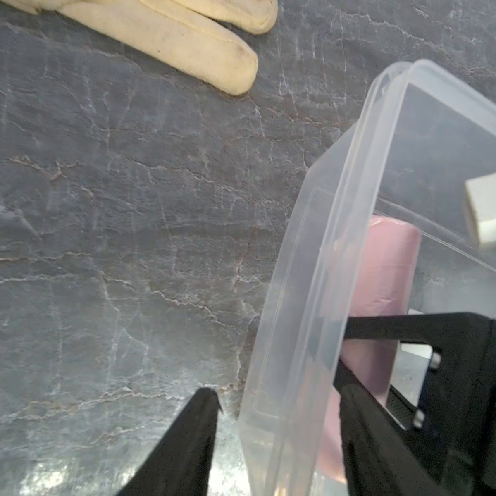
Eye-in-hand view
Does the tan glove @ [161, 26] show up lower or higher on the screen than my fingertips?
higher

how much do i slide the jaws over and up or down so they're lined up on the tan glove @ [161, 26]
6.3 cm to the left, 12.0 cm up

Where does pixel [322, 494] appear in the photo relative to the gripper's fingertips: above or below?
below

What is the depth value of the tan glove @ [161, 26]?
15.7 cm

